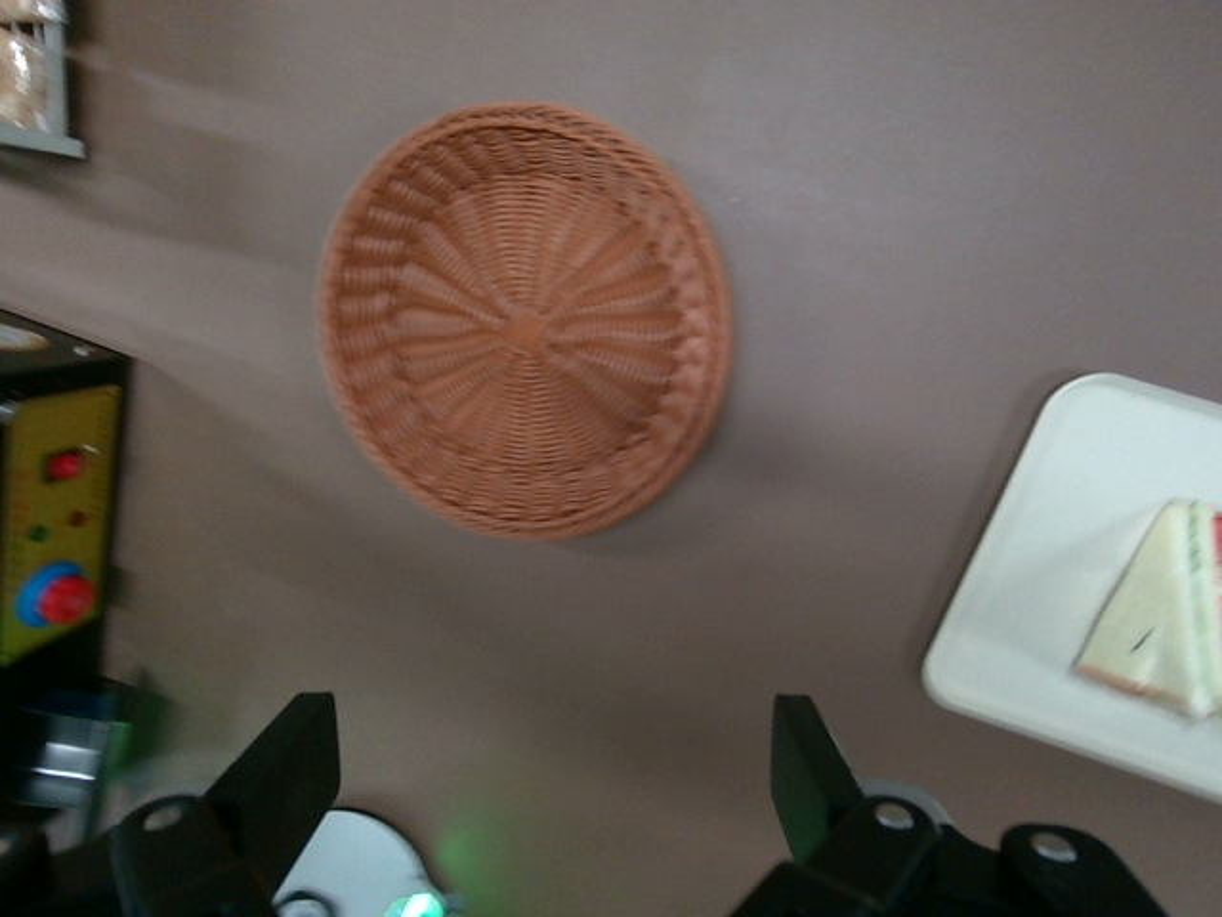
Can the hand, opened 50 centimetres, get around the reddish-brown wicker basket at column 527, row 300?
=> yes
